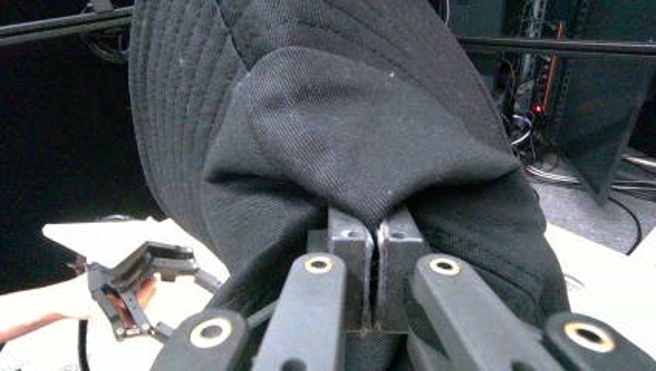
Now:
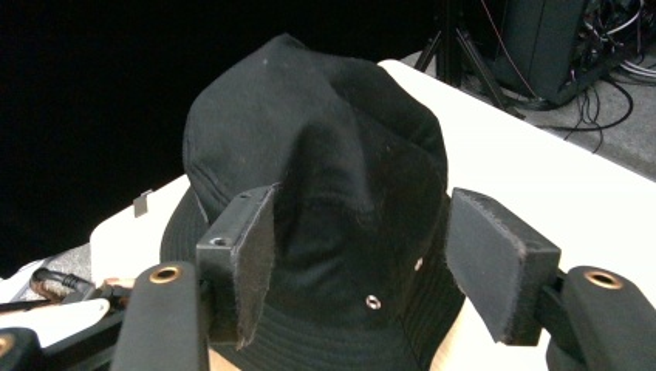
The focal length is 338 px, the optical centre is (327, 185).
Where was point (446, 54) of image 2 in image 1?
hidden
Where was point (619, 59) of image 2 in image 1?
[524, 163]
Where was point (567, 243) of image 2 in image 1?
hidden
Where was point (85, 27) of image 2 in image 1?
[92, 104]
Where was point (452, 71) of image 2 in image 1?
hidden
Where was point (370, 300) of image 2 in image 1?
hidden
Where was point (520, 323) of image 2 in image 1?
on the gripper
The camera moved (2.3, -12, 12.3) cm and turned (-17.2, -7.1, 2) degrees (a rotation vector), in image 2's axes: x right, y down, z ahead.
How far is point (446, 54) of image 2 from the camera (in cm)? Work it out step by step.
In image 1: hidden, so can't triangulate
Depth: about 139.6 cm
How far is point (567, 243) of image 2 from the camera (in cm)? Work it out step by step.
In image 1: hidden, so can't triangulate
Depth: about 32.3 cm
